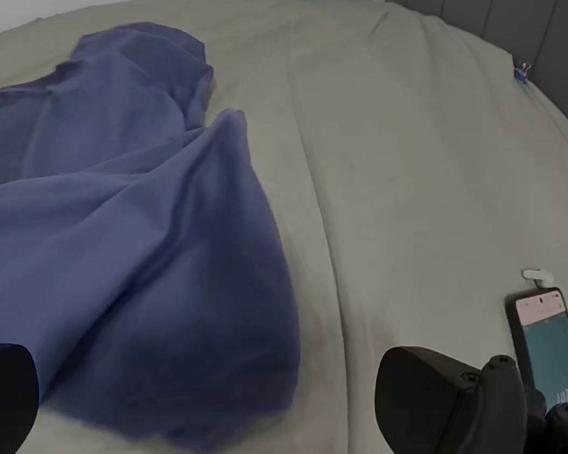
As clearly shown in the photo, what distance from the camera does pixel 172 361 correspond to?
0.13 meters

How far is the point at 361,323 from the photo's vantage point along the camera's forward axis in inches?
6.28

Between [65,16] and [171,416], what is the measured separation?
3.102 ft

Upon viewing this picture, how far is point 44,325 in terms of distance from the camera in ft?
0.46

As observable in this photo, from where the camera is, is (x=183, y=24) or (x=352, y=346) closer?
(x=352, y=346)

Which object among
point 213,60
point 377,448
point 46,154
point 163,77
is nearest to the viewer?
point 377,448

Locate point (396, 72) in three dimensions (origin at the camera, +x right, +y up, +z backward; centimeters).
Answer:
(15.7, 19.4, -35.4)

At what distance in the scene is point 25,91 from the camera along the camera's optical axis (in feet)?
0.78

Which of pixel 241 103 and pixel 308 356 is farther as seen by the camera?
pixel 241 103

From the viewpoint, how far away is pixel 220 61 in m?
0.32

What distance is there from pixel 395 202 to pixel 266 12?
1.598 feet

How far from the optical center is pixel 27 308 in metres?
0.15

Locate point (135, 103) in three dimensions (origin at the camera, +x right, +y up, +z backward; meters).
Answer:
(-0.116, 0.101, -0.211)

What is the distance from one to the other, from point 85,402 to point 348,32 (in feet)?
1.84

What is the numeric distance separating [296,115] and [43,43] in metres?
0.54

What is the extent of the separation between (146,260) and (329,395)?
114mm

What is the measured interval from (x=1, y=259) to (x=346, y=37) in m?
0.51

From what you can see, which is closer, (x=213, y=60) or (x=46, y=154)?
(x=46, y=154)

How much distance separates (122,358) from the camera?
0.399ft

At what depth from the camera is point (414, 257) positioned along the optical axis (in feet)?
0.62

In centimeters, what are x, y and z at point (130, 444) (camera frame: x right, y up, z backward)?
(-6.1, -10.1, -10.3)

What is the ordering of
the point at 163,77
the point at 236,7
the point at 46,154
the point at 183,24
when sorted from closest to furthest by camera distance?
the point at 46,154, the point at 163,77, the point at 183,24, the point at 236,7

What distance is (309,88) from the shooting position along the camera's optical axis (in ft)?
0.97
